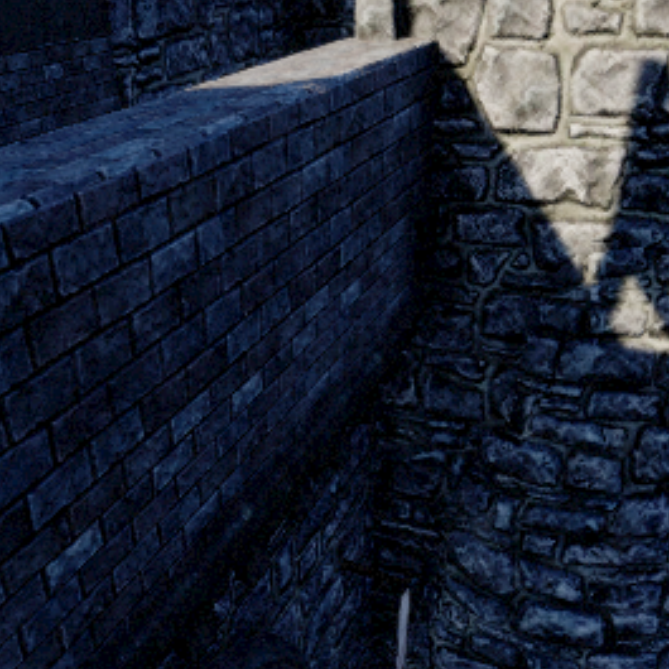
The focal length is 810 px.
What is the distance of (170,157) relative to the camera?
4206 mm

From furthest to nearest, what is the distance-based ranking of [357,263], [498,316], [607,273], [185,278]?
[498,316], [607,273], [357,263], [185,278]

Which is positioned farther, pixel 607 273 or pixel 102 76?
pixel 102 76

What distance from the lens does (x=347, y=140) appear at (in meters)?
6.42

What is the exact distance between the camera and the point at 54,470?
11.8 ft

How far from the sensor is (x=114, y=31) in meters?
9.34

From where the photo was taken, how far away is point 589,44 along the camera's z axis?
7803 millimetres

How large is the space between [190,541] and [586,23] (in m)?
5.67

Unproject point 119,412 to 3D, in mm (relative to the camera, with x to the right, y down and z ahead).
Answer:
(-1109, 415, 4028)

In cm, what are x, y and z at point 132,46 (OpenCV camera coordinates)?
(-236, -319, 964)

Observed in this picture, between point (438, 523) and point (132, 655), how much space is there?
256 inches

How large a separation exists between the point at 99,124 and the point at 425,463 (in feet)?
21.0

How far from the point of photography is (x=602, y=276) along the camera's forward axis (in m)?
8.35

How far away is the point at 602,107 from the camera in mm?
7937

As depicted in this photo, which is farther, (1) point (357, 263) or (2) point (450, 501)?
(2) point (450, 501)

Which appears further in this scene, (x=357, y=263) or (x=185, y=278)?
(x=357, y=263)

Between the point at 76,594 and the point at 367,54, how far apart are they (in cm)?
522

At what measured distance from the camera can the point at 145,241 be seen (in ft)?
13.4

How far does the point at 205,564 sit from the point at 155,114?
2.80 meters

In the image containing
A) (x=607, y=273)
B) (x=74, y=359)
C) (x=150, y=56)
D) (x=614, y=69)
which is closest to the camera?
(x=74, y=359)

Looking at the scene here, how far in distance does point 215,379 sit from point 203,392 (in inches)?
6.2

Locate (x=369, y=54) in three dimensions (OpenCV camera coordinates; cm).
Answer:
(24, -226, 730)

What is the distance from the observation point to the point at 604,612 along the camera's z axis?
9.22m
